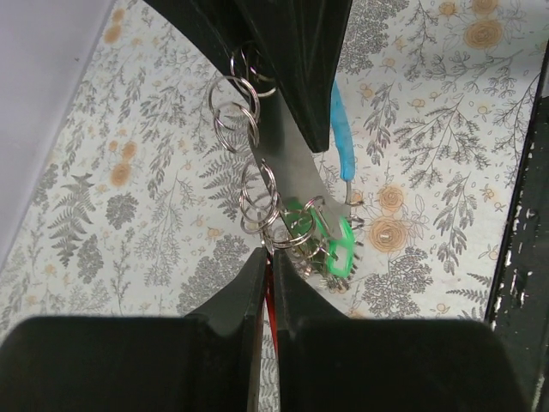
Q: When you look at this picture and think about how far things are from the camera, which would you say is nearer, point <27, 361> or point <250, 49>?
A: Point <27, 361>
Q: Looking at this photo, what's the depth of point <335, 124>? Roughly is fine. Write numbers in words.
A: Two hundred twenty-eight millimetres
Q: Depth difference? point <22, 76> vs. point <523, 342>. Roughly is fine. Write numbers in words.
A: Two hundred fifty-six millimetres
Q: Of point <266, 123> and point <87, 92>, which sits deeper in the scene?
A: Point <87, 92>
